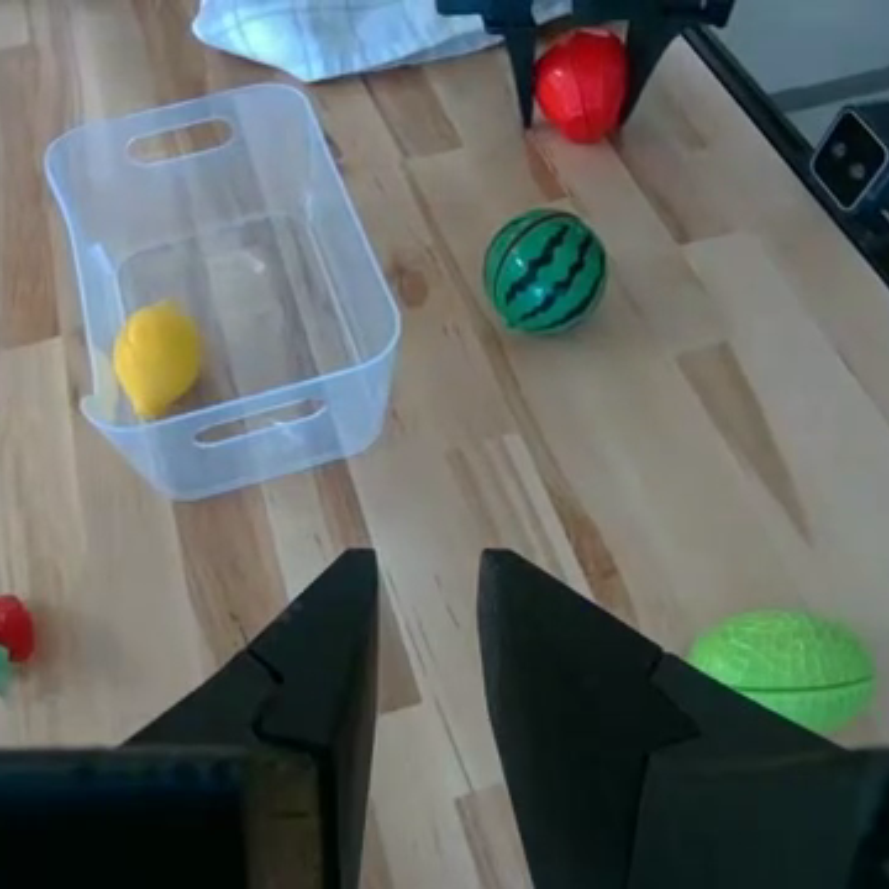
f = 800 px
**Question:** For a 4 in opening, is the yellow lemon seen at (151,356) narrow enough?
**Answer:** yep

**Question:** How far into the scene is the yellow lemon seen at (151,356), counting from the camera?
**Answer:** 15 in

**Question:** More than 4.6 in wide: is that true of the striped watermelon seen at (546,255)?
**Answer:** nope

